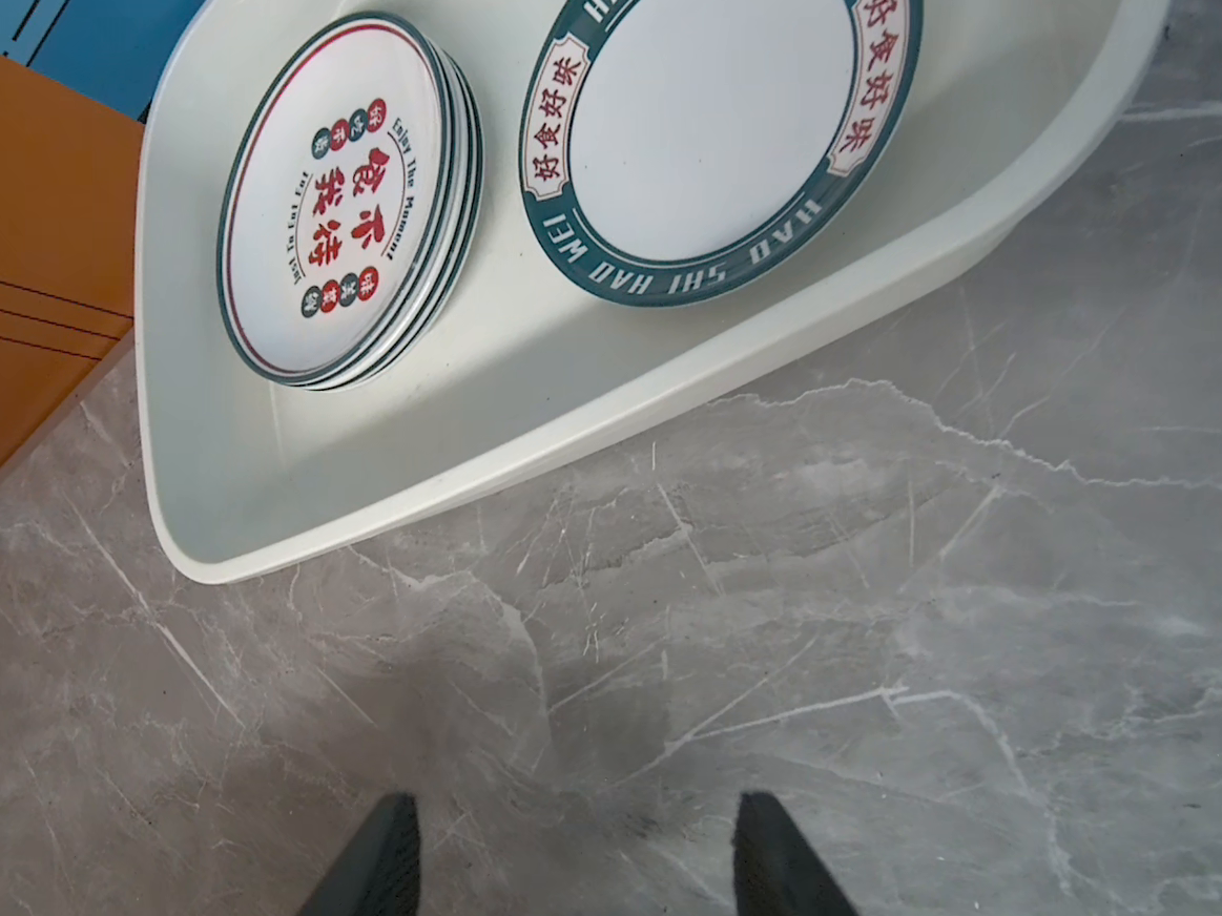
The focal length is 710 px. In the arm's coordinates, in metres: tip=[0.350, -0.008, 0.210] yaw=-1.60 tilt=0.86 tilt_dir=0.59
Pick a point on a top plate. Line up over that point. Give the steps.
Top plate: at (719, 84)
Going straight down, the gripper lands at: (875, 668)
Gap right in the image ≈ -0.040 m
Gap up in the image ≈ 0.225 m
Image right, in the arm's axes = (cos(yaw), sin(yaw)) = (cos(-1.60), sin(-1.60)) = (-0.029, -1.000)
Image up, in the arm's axes = (-sin(yaw), cos(yaw)) = (1.000, -0.029)
Move = gap right * image right + gap up * image up = -0.040 * (-0.029, -1.000) + 0.225 * (1.000, -0.029) = (0.226, 0.033) m
New position = tip + move = (0.350, -0.008) + (0.226, 0.033) = (0.576, 0.025) m
Length of the move = sqrt(0.226^2 + 0.033^2) = 0.228 m
Lined up to begin with (within 0.02 m)? 0.228 >= 0.02, so no
